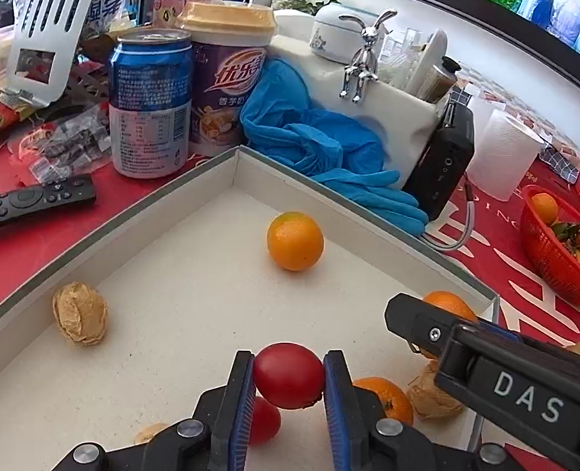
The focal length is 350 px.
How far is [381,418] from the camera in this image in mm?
79

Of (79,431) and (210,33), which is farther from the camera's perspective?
(210,33)

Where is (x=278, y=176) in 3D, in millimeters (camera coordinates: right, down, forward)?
(-8, -41, 240)

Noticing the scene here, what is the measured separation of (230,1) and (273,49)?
2.32 inches

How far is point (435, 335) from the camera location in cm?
12.0

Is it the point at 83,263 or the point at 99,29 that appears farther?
the point at 99,29

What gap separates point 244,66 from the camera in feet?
0.813

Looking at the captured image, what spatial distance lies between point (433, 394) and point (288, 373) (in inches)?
3.46

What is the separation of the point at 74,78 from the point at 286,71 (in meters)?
0.209

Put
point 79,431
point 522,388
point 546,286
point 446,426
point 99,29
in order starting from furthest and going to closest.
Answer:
point 99,29 → point 546,286 → point 446,426 → point 79,431 → point 522,388

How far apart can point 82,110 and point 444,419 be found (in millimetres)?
368

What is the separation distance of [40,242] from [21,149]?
0.111m

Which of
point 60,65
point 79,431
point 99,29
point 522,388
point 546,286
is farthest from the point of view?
point 99,29

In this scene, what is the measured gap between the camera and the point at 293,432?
0.139 meters

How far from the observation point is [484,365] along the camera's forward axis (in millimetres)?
71

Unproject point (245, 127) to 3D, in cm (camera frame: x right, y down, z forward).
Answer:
(-3.4, -8.6, 26.3)

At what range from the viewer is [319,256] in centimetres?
20.5

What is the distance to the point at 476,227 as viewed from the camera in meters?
0.323

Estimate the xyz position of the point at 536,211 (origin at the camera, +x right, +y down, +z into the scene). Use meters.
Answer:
(0.257, -0.033, 0.297)

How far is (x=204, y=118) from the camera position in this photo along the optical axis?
0.273m

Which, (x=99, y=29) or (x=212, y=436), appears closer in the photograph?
(x=212, y=436)

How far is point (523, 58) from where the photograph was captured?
129.9cm

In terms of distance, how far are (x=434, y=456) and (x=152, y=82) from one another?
0.798 ft
